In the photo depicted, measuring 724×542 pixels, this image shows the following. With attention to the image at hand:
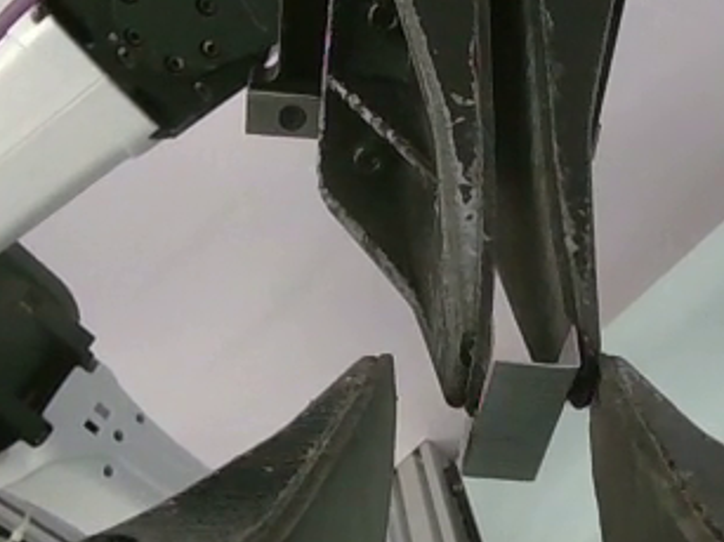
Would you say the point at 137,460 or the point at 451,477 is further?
the point at 451,477

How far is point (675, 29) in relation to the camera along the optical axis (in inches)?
28.49

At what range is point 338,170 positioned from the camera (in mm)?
164

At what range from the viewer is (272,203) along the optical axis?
0.756 m

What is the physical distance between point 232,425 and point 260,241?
168 mm

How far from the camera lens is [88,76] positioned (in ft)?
1.035

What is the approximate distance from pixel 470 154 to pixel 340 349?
0.678 meters

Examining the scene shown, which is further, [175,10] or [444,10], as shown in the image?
[175,10]

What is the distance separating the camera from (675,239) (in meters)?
0.780

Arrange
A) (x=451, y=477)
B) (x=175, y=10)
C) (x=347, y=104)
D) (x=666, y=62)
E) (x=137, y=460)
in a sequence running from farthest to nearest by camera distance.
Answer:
1. (x=451, y=477)
2. (x=666, y=62)
3. (x=137, y=460)
4. (x=175, y=10)
5. (x=347, y=104)

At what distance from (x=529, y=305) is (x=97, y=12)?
0.719 ft

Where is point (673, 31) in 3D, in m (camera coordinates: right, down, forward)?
(0.254, -0.196, 0.725)

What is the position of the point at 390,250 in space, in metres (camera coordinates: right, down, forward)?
(0.005, -0.003, 0.161)

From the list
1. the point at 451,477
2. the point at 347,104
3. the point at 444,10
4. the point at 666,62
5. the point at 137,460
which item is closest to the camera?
the point at 444,10

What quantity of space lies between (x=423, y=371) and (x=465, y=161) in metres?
0.695

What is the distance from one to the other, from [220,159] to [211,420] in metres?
0.229

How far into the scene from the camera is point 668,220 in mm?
774

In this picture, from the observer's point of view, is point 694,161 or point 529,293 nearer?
point 529,293

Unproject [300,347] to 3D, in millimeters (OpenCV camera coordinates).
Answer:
(-49, 65, 798)

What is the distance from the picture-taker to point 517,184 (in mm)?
133

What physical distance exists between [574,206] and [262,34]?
18.6 cm

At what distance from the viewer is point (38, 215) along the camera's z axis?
1.158 feet

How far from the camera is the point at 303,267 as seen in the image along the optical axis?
77.5 cm
